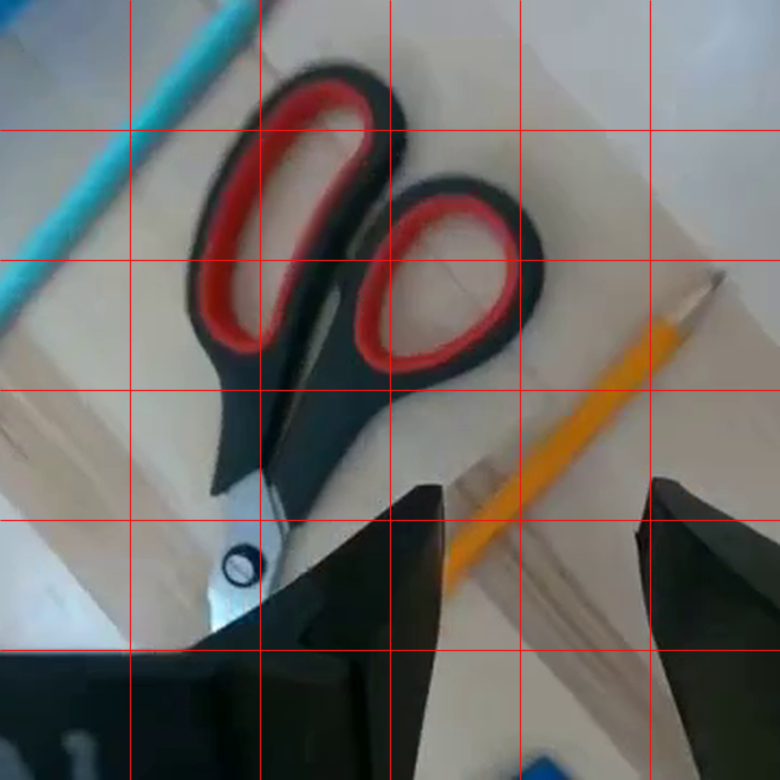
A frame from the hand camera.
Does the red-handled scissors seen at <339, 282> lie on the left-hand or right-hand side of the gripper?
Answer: Left.
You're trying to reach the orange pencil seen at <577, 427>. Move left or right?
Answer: Right.
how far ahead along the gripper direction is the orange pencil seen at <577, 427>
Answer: About 4.4 centimeters.
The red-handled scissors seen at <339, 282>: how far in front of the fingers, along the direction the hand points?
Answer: About 5.9 centimeters.
